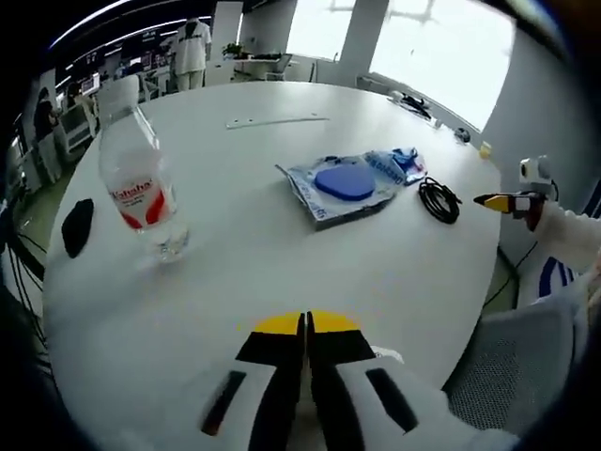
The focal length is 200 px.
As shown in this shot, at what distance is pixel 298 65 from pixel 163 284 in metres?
3.84

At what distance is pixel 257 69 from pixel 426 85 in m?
2.69

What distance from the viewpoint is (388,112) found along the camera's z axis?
818 millimetres

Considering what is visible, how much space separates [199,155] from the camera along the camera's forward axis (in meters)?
0.30

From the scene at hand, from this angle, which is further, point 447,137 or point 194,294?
point 447,137

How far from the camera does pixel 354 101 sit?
79.7 cm

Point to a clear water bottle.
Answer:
(139, 189)

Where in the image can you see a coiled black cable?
(439, 199)

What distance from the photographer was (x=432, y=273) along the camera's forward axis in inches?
8.81

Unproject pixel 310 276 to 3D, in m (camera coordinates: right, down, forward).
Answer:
(0.004, 0.053, 0.196)

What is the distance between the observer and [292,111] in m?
0.51

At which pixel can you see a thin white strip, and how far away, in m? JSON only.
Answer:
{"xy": [277, 120], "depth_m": 0.438}

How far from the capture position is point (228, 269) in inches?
7.23

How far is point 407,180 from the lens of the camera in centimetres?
35.0

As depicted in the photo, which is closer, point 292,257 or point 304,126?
point 292,257

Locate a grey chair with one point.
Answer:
(512, 376)

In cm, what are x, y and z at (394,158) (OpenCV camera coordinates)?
(17.6, -13.0, 35.0)

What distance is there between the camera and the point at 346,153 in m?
0.38

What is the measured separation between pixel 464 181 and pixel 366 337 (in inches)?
23.82

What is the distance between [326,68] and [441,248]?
3687 millimetres

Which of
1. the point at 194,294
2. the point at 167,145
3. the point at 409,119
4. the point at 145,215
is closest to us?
the point at 145,215
